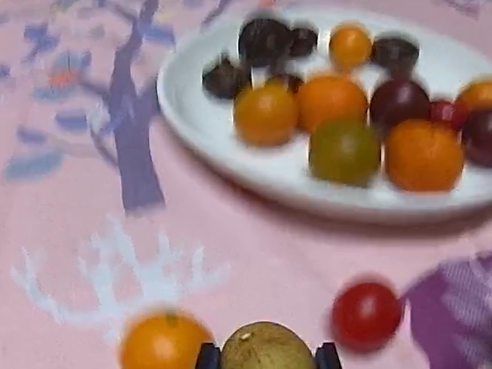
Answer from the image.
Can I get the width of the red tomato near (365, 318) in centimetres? 2.9
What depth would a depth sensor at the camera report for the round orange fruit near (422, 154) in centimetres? 22.3
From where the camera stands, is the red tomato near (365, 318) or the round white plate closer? red tomato
